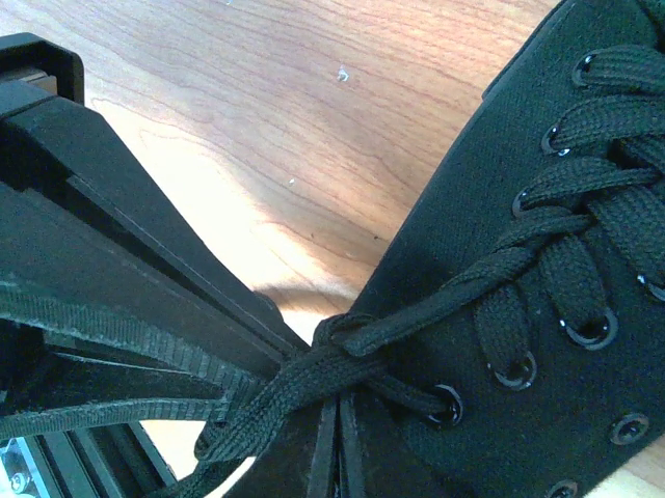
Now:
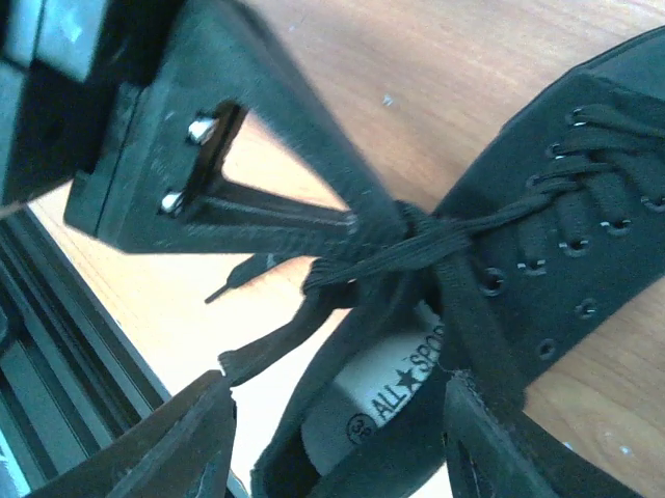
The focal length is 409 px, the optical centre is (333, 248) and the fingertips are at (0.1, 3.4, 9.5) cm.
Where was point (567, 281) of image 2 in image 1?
[584, 389]
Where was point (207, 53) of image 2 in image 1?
out of view
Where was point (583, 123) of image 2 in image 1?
[597, 88]
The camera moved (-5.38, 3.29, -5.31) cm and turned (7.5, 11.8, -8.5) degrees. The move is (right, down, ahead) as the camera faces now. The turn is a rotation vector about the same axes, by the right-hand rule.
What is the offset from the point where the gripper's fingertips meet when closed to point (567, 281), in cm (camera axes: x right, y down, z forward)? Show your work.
Same point in image 1: (584, 389)
Lens distortion: small
With the camera's turn undone = (584, 389) rotated by (-7.5, -11.8, 8.5) degrees = (465, 464)
Disparity in y = 464 - 281 = 183 px
Pixels from centre = 464 - 248 = 216 px
Depth = (focal length × move down - pixels from centre × move ahead) / disparity = (409 × 3.29 - 216 × (-5.31)) / 183 = (1345.61 - (-1146.96)) / 183 = 2492.57 / 183 = 13.6 cm
Right of the camera ≈ 7.9 cm
Down from the camera ≈ 1.1 cm
Offset = (right, down, depth) - fingertips = (7.9, 1.1, 13.6) - (0.1, 3.4, 9.5) = (7.8, -2.3, 4.1) cm
Between the fingers? no
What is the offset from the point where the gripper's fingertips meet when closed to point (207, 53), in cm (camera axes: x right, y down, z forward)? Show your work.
Same point in image 1: out of view, so can't triangulate
Estimated depth ≈ 8.3 cm
Right of the camera = (x - centre x) × depth / focal length = (207 - 333) × 8.3 / 409 = -2.6 cm
Down from the camera = (y - centre y) × depth / focal length = (53 - 248) × 8.3 / 409 = -4.0 cm
Offset = (right, down, depth) - fingertips = (-2.6, -4.0, 8.3) - (0.1, 3.4, 9.5) = (-2.7, -7.4, -1.2) cm
Between the fingers? no
